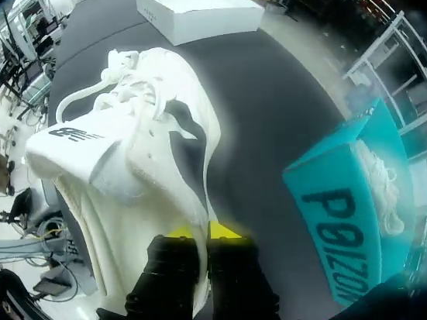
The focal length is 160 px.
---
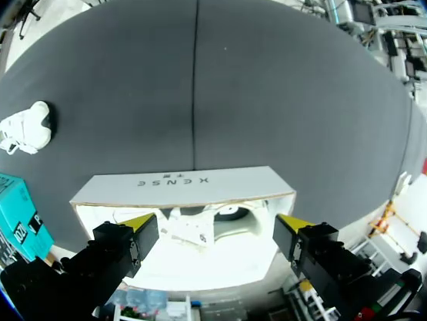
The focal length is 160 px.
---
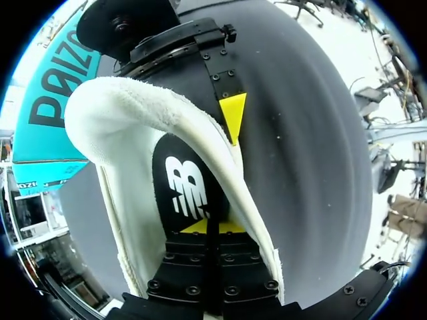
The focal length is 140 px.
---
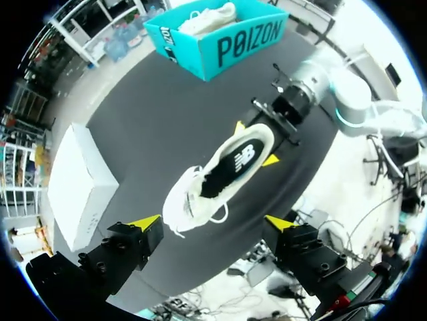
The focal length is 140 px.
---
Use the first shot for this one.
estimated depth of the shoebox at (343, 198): 157mm
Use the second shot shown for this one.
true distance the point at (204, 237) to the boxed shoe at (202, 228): 15mm
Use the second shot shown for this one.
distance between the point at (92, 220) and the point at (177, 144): 239mm
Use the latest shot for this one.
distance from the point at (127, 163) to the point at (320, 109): 611mm
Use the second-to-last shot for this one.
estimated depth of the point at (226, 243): 77mm
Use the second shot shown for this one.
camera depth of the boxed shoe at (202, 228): 224mm
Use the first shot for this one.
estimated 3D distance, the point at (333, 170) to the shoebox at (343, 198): 40mm
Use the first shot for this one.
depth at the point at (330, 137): 240mm
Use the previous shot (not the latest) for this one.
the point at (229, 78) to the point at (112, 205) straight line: 142mm
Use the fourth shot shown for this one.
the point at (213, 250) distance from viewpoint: 315mm
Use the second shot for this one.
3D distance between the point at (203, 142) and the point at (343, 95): 365mm
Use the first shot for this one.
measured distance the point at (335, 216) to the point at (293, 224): 91mm
